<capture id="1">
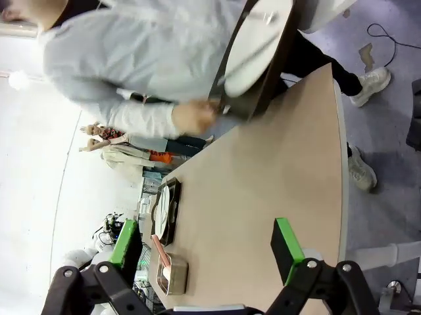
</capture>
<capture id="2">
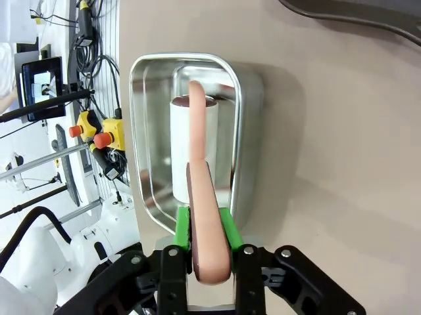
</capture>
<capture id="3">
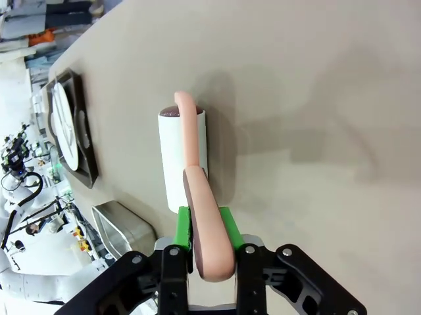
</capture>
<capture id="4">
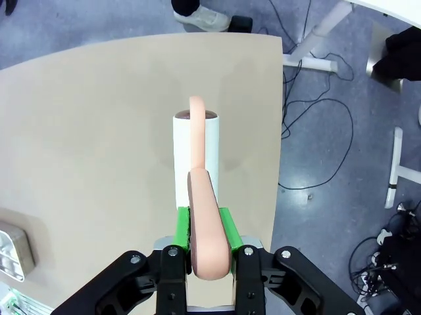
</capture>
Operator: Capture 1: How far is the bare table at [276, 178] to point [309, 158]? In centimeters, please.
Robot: 7.8
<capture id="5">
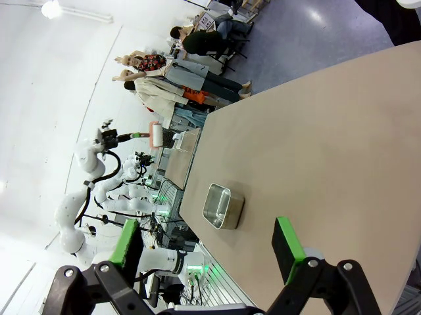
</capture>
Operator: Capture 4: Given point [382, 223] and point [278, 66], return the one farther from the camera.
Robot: point [382, 223]
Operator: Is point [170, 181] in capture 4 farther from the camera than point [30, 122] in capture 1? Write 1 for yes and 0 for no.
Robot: 0
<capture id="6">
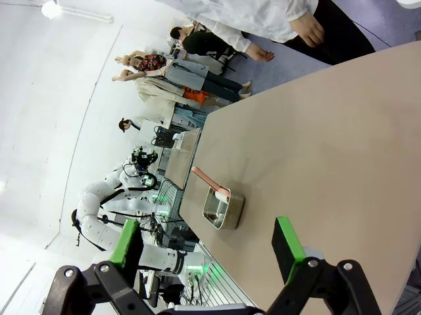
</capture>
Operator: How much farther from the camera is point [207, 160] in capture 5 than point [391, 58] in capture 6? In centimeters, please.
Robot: 79.4
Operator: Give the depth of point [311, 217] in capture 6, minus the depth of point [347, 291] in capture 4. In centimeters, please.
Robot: -95.2
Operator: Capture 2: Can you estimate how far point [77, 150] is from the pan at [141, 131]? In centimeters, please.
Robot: 73.2
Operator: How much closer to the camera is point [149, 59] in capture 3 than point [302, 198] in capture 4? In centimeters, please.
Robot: 106.4
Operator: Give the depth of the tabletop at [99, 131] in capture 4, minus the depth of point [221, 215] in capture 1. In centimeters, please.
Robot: -18.9
